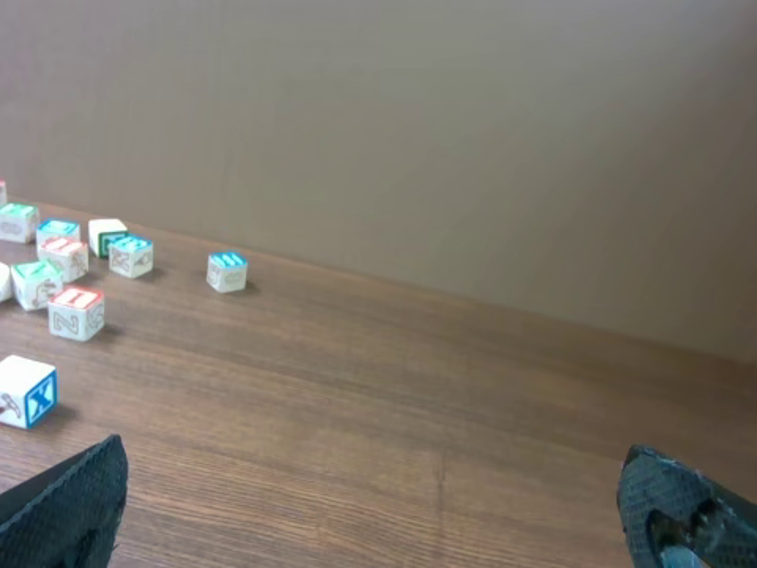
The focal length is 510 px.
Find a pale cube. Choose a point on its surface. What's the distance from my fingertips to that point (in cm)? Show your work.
Where the fingertips would meet: pixel (372, 470), depth ≈ 9.5 cm
Pale cube: pixel (16, 387), depth ≈ 30.5 cm
Forward = object depth - fingertip depth = 30.5 - 9.5 = 21.0 cm
Right of the fingertips ≈ -21.4 cm
Down from the fingertips ≈ 2.8 cm
Straight-line distance = √(forward² + right² + down²) = √(21.0² + (-21.4)² + 2.8²) = 30.1 cm
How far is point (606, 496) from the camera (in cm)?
37.8
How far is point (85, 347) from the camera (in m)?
0.394
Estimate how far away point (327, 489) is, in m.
0.324
